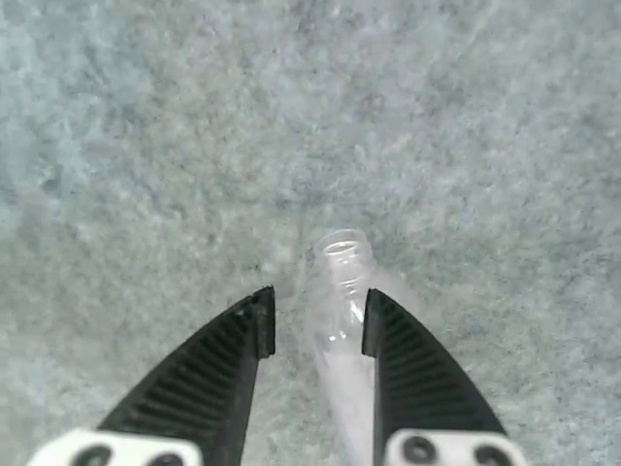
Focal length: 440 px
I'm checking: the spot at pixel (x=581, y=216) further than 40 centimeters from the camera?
no

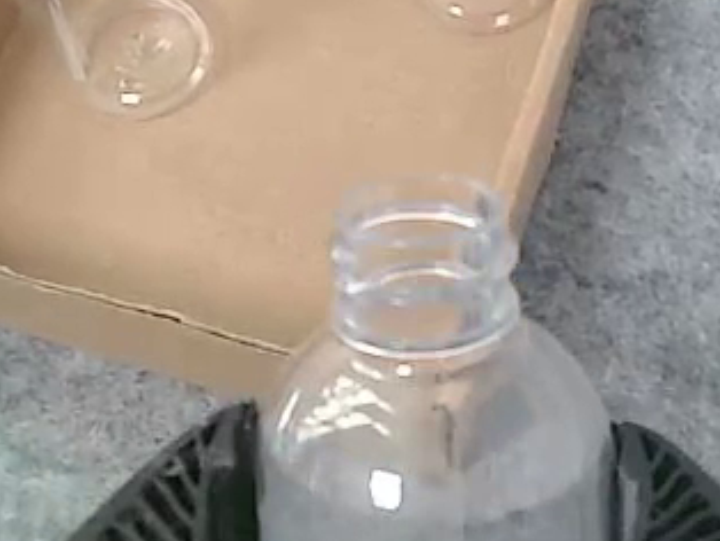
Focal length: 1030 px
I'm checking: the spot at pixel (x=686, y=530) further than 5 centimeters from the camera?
yes

